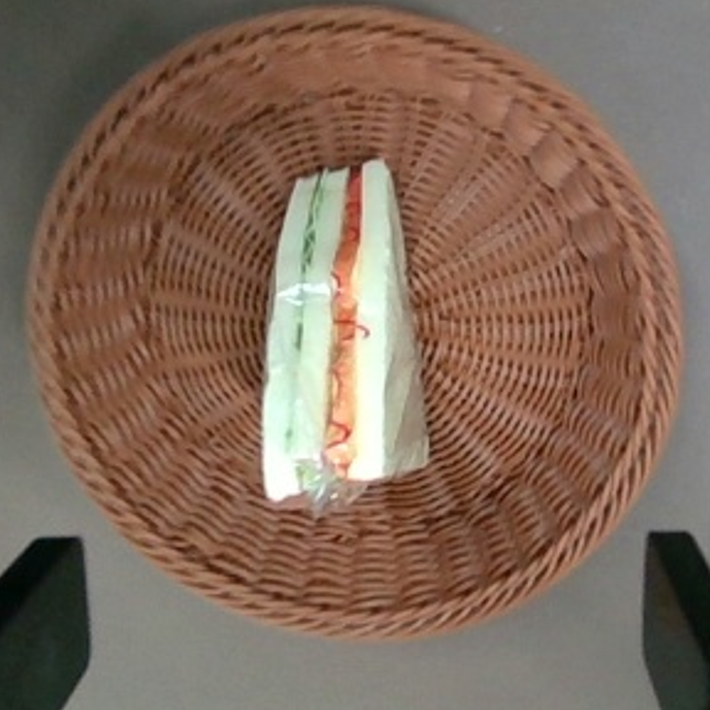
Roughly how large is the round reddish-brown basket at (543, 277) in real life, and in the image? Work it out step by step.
Real size ≈ 28.9 cm
Edge pixels: (30, 322), (679, 322)
Size in the image = 679 − 30 = 649 px
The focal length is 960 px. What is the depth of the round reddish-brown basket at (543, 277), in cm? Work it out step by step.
Depth = focal length × real size ÷ size in the image = 960 × 28.9 ÷ 649 = 42.7 cm
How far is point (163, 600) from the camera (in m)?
0.514
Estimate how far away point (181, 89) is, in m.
0.410
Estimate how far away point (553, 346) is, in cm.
46.2
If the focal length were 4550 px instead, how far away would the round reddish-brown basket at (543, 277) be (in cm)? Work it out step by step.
Depth = focal length × real size ÷ size in the image = 4550 × 28.9 ÷ 649 = 202.6 cm
